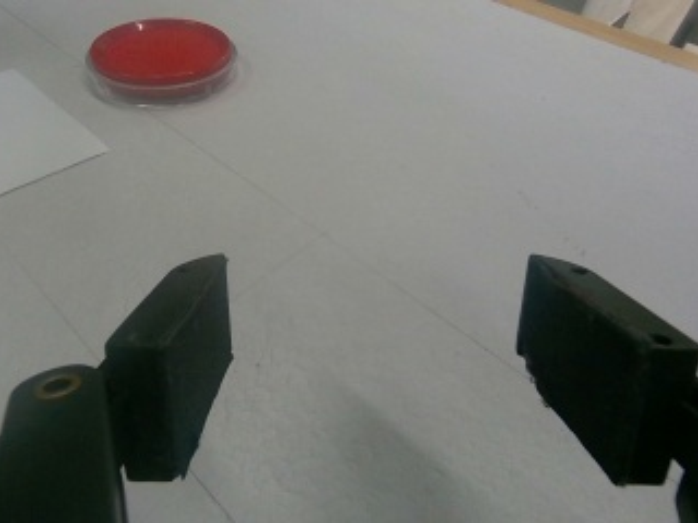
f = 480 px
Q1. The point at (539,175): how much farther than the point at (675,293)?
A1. Approximately 43 mm

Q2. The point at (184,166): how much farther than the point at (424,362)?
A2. Approximately 56 mm

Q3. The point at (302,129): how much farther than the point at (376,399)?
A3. Approximately 95 mm

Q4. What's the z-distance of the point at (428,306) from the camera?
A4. Approximately 173 mm

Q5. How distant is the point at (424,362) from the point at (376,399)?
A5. Approximately 21 mm

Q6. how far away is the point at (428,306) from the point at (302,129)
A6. Approximately 120 mm

